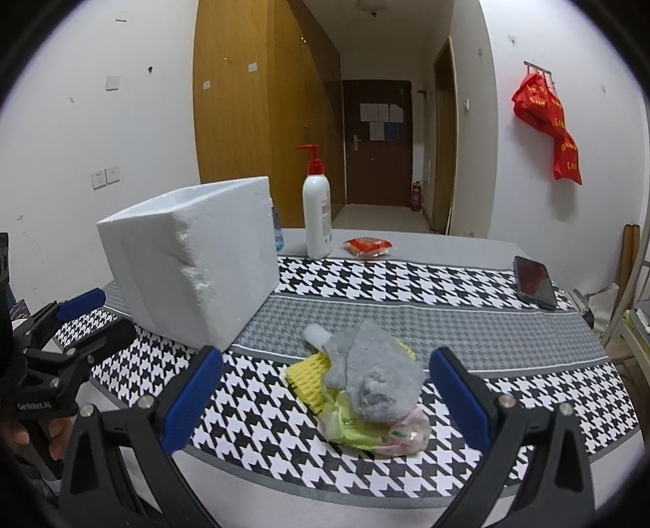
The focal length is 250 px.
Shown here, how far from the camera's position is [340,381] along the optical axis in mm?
172

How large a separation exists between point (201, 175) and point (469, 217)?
188.5 cm

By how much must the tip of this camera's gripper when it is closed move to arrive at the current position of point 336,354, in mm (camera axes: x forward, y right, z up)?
(82, 8, -32)

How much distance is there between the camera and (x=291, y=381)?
0.690ft

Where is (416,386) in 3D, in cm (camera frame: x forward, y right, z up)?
(15.8, 6.5, -7.9)

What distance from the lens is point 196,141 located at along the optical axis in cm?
137.4

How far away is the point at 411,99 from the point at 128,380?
4074 mm

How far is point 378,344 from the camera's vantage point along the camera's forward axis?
0.21m

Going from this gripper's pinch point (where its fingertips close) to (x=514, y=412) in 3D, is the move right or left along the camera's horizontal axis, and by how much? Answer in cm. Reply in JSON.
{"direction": "right", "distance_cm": 6.0}

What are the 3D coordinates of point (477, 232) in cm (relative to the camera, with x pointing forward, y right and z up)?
(131.6, 93.6, 27.4)

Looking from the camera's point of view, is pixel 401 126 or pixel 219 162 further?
pixel 401 126

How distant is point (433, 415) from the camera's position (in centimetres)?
17.3

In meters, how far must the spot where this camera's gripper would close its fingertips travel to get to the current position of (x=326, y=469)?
0.10

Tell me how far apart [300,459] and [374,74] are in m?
4.16

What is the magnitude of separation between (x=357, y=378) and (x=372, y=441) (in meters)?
0.05

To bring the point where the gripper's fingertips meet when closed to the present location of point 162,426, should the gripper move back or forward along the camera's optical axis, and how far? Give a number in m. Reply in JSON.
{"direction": "back", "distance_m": 0.074}

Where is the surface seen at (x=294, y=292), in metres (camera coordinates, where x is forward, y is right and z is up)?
(0.357, -0.045, -0.023)

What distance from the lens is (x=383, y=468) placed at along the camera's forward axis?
13.8 centimetres

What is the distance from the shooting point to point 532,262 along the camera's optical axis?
0.37 m

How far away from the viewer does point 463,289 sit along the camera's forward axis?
334 mm

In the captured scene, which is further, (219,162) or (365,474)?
(219,162)

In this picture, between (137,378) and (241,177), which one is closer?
(137,378)

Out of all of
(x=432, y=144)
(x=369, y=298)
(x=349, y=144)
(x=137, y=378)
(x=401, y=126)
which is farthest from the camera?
(x=349, y=144)

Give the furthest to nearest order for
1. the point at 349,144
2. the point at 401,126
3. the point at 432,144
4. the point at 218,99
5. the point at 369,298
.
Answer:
the point at 349,144 → the point at 401,126 → the point at 432,144 → the point at 218,99 → the point at 369,298

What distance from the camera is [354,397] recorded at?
15.3cm

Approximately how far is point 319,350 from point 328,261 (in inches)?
8.84

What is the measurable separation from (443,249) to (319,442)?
42.5 centimetres
